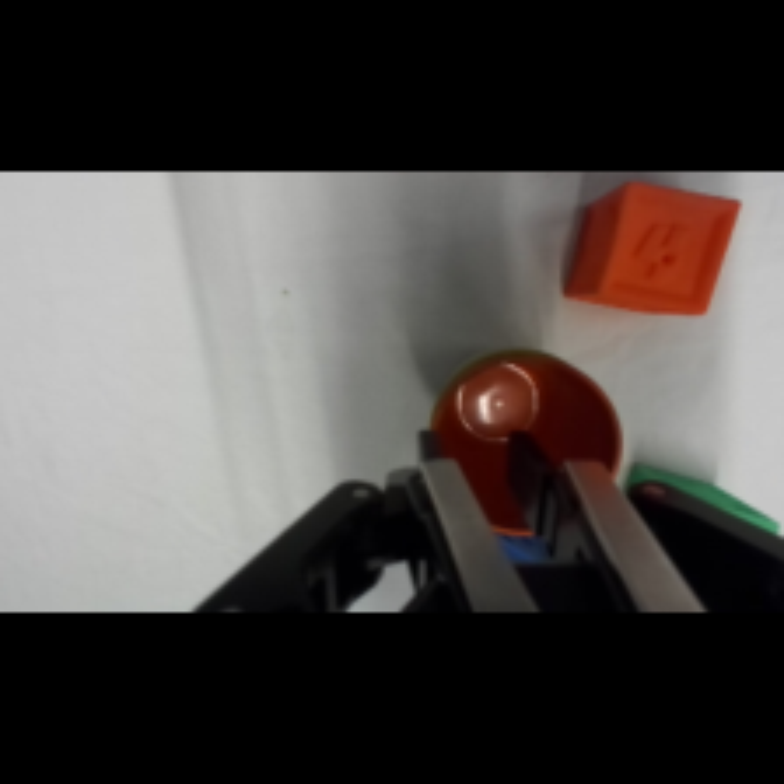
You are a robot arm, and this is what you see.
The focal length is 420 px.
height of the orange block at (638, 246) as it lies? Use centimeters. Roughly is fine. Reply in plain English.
I'd say 5 centimeters.

